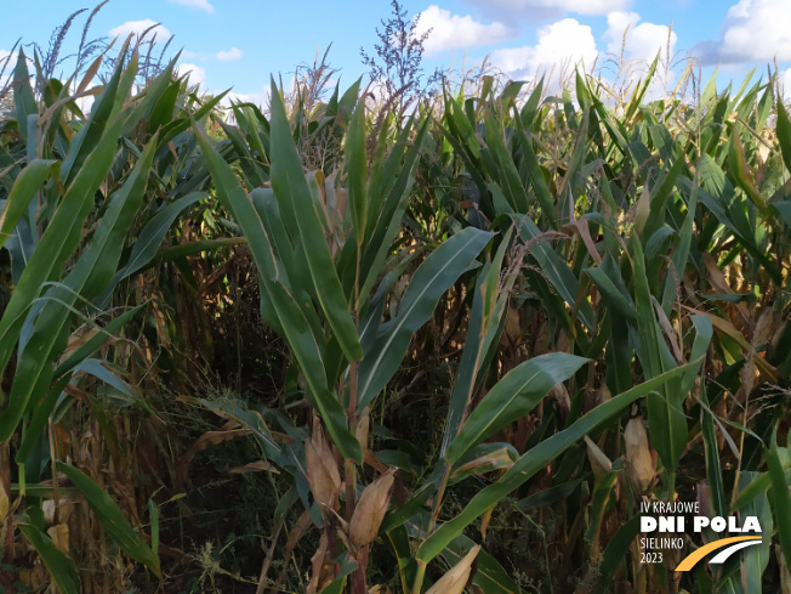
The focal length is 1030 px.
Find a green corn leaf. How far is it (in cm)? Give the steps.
Location: (283, 300)
Edge pixels: (195, 125), (356, 460)
Size in the image = sqrt((356 - 195)^2 + (460 - 125)^2) = 372 px
Actual size ≈ 82.4 cm
Depth = focal length * actual size / size in the image = 1030 * 82.4 / 372 = 228.2 cm
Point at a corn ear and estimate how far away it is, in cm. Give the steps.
Location: (371, 510)
Edge pixels: (356, 546), (388, 470)
Size in the image = sqrt((388 - 356)^2 + (546 - 470)^2) = 82 px
Actual size ≈ 18.2 cm
Depth = focal length * actual size / size in the image = 1030 * 18.2 / 82 = 228.6 cm
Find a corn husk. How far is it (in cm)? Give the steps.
Location: (638, 454)
Edge pixels: (633, 408), (643, 493)
Size in the image = sqrt((643 - 633)^2 + (493 - 408)^2) = 86 px
Actual size ≈ 21.0 cm
Depth = focal length * actual size / size in the image = 1030 * 21.0 / 86 = 251.5 cm
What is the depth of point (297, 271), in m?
2.269
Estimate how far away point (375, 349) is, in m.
2.452
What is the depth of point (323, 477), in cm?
232.9
